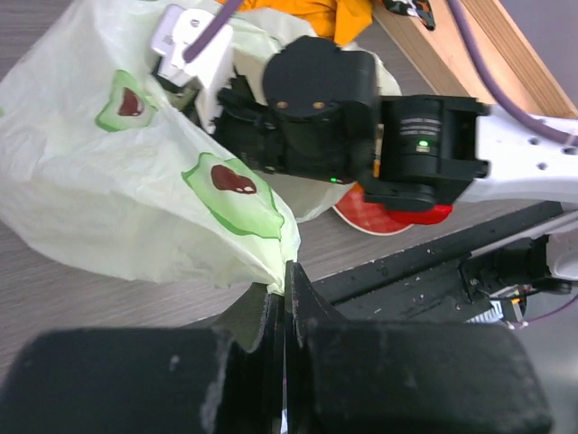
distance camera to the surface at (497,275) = 61 centimeters.
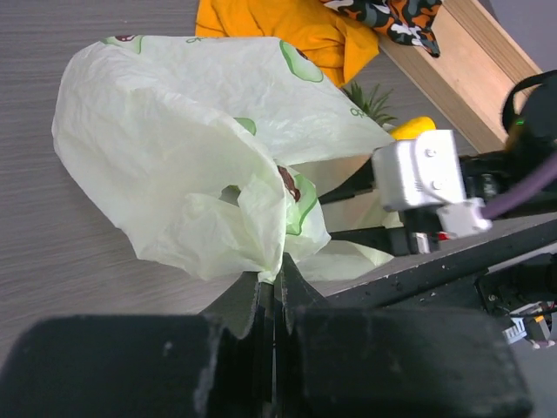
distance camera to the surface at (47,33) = 47 centimeters.
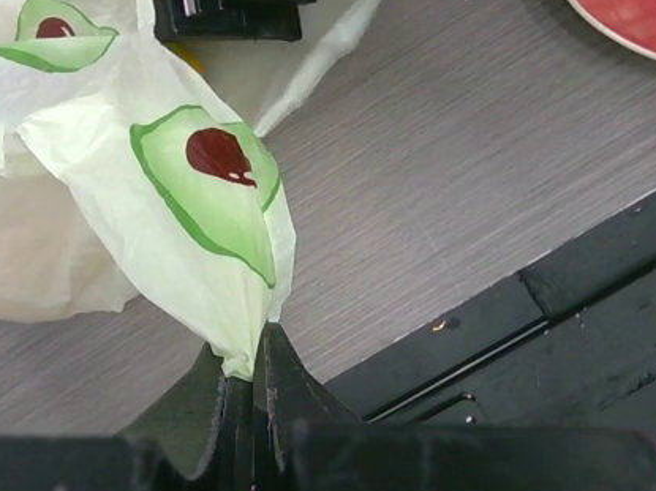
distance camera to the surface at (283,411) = 9 centimeters.
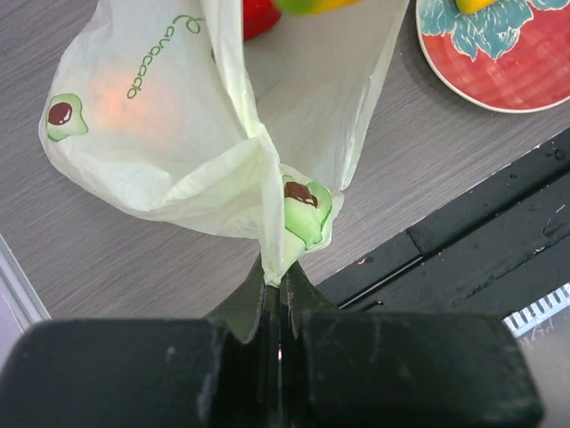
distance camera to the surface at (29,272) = 40 centimeters.
